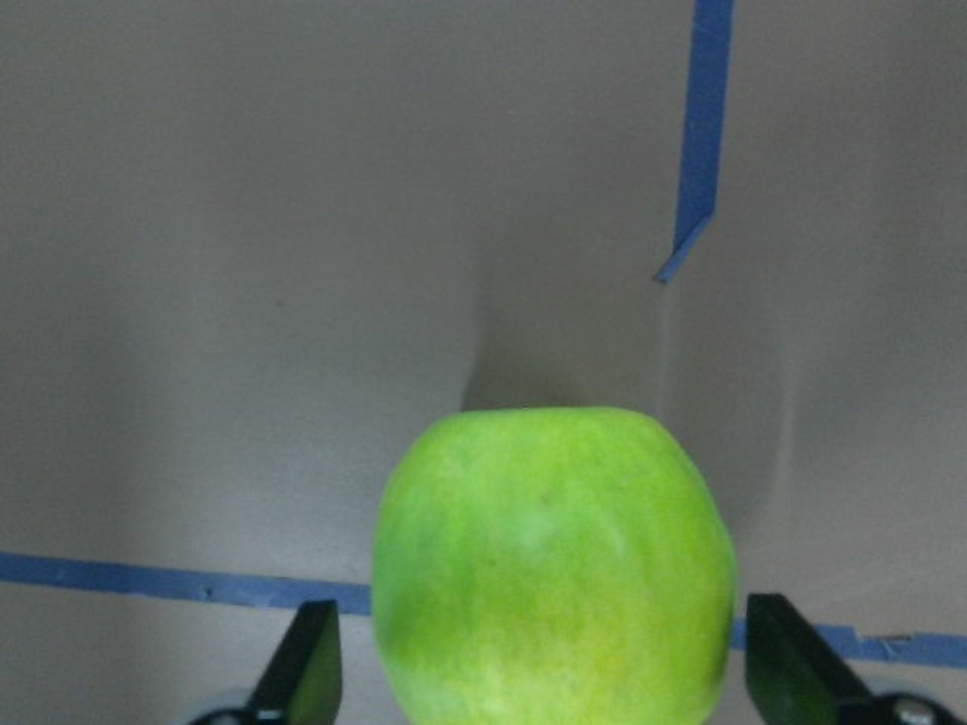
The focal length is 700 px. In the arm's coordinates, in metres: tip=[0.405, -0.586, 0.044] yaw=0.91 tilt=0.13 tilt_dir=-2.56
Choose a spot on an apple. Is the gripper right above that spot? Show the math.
Apple: at (555, 567)
Spot straight below the gripper: (538, 615)
Error right in the picture ≈ 0.004 m
Error up in the picture ≈ 0.019 m
Picture right, in the arm's axes = (cos(yaw), sin(yaw)) = (cos(0.91), sin(0.91)) = (0.614, 0.790)
Picture up, in the arm's axes = (-sin(yaw), cos(yaw)) = (-0.790, 0.614)
Move = error right × picture right + error up × picture up = 0.004 × (0.614, 0.790) + 0.019 × (-0.790, 0.614) = (-0.013, 0.015) m
New position = tip + move = (0.405, -0.586) + (-0.013, 0.015) = (0.392, -0.571) m
Length of the move = √((-0.013)² + 0.015²) = 0.01985 m
Lined up (within 0.02 m)? 0.01985 < 0.02, so yes
